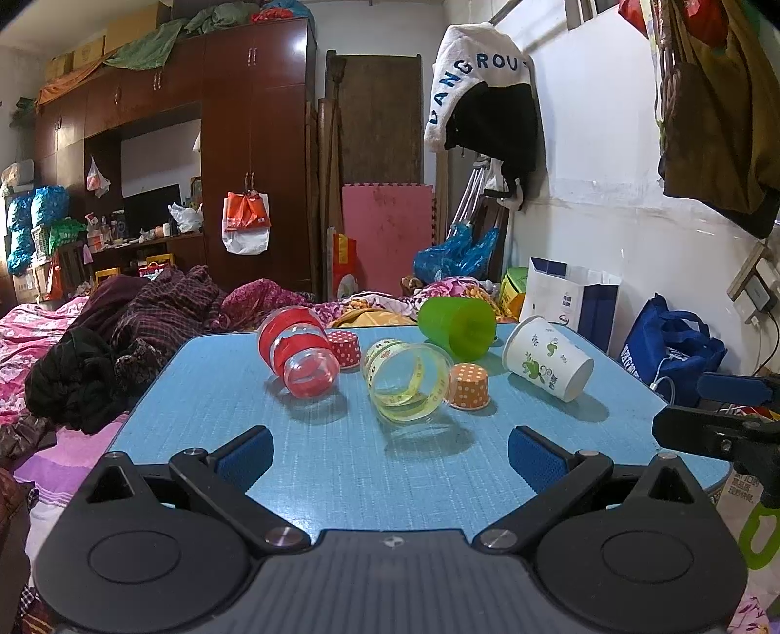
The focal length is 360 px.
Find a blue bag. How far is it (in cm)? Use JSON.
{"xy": [662, 344], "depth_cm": 58.5}
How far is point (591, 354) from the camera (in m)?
0.430
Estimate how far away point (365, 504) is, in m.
0.221
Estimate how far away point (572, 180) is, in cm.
102.6
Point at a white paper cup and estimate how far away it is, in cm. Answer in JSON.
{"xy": [537, 350], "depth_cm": 32.9}
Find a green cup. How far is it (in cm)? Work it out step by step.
Location: (461, 324)
Endpoints: (420, 327), (496, 330)
Span in pixels = sqrt((496 - 420)^2 + (330 - 327)^2) = 76 px
Real span ≈ 9.1 cm
Depth = focal length * real span / span in pixels = 360 * 9.1 / 76 = 43.1 cm
